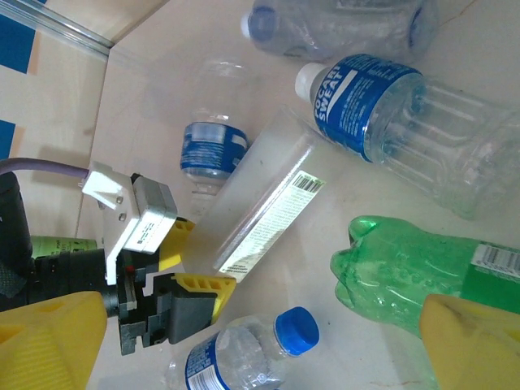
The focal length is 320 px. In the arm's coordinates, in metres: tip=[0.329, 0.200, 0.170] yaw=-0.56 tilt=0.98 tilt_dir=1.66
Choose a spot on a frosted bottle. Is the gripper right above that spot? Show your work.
Frosted bottle: pixel (260, 195)
Where the gripper would land: (388, 297)
Error right in the picture ≈ -0.086 m
Error up in the picture ≈ 0.068 m
Picture right, in the arm's axes = (cos(yaw), sin(yaw)) = (cos(-0.56), sin(-0.56)) = (0.847, -0.531)
Picture up, in the arm's axes = (-sin(yaw), cos(yaw)) = (0.531, 0.847)
Move = error right × picture right + error up × picture up = -0.086 × (0.847, -0.531) + 0.068 × (0.531, 0.847) = (-0.037, 0.103) m
Target = tip + move = (0.329, 0.200) + (-0.037, 0.103) = (0.292, 0.303) m
Length of the move = √((-0.037)² + 0.103²) = 0.109 m
Lined up (within 0.02 m)? 0.109 ≥ 0.02, so no
